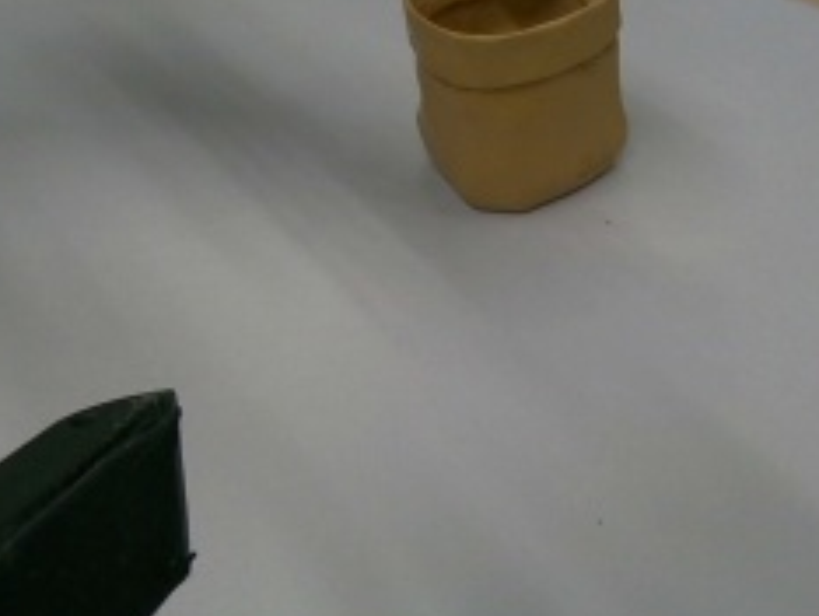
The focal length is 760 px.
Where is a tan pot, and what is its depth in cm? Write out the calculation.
Position in the image: (516, 85)
Edges: (420, 86), (618, 62)
Size in the image = √((618 − 420)² + (86 − 62)²) = 199 px
True size ≈ 7.3 cm
Depth = focal length × true size / size in the image = 760 × 7.3 / 199 = 27.9 cm
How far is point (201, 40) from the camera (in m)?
0.41
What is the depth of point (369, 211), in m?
0.31
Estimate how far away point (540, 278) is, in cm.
28.5
